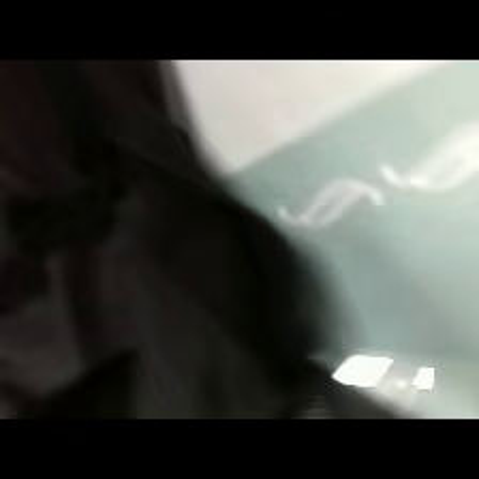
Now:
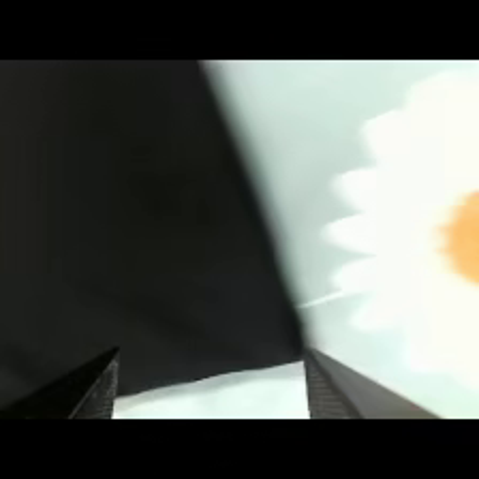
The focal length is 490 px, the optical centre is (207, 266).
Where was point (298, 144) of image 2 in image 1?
out of view
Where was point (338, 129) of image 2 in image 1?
out of view
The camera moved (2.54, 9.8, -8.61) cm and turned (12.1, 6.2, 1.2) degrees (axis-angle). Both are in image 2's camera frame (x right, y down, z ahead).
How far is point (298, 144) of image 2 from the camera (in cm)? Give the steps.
Same point in image 1: out of view, so can't triangulate
Estimated depth ~ 21.2 cm
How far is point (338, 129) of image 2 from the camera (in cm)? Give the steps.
Same point in image 1: out of view, so can't triangulate
Estimated depth ~ 20.1 cm
